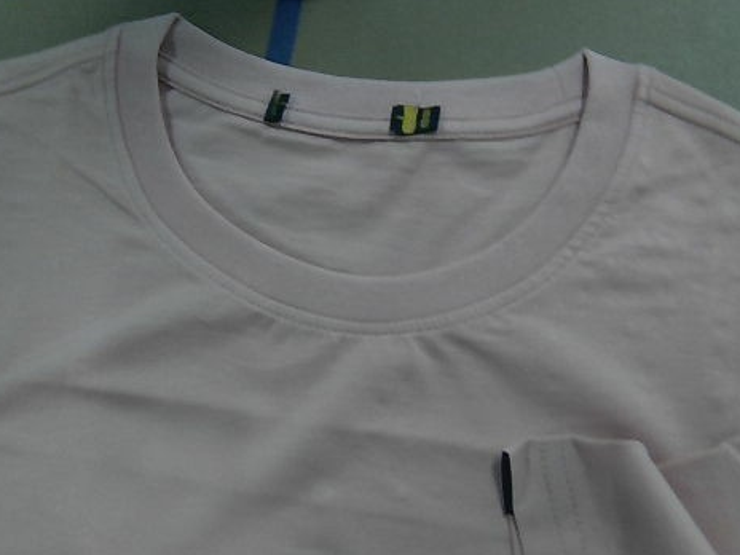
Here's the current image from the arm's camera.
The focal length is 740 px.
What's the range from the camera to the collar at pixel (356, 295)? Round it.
roughly 25 cm
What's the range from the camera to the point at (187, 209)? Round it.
roughly 27 cm
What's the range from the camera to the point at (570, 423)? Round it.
roughly 23 cm
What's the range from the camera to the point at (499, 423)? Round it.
roughly 23 cm
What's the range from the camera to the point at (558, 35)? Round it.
roughly 27 cm
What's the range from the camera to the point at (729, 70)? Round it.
roughly 26 cm
